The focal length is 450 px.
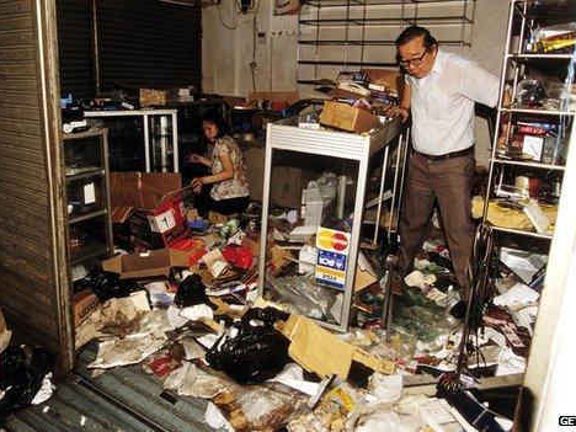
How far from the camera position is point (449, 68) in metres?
3.87

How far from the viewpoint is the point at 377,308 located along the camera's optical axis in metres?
4.05

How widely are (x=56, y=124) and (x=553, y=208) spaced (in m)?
4.15

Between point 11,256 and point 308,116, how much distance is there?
2.60m

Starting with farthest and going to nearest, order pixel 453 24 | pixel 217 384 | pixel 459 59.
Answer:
pixel 453 24, pixel 459 59, pixel 217 384

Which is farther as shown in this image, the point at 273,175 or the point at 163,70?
the point at 163,70

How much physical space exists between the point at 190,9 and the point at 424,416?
7.02 m

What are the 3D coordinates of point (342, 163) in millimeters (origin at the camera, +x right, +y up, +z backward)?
(572, 558, -4818)

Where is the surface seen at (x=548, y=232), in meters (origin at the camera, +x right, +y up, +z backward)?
(2.25, -0.14, -4.07)

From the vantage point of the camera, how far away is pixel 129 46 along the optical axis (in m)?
6.60

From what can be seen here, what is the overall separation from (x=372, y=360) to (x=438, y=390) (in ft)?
1.52

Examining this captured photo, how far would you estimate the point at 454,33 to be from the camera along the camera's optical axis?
563cm

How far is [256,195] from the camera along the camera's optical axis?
6683 mm

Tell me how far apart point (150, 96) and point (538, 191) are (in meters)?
4.42

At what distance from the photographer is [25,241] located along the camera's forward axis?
2969 millimetres

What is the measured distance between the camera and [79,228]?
4.47 metres

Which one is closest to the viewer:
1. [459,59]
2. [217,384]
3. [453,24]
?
[217,384]

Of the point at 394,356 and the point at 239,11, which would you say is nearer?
the point at 394,356

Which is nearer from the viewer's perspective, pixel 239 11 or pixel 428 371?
pixel 428 371

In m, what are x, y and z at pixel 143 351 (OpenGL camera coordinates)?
(-1.10, -1.03, -3.39)

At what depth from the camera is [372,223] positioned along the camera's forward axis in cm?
498

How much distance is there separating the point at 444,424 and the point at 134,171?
4356mm

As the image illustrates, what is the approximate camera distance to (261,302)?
3.91 meters
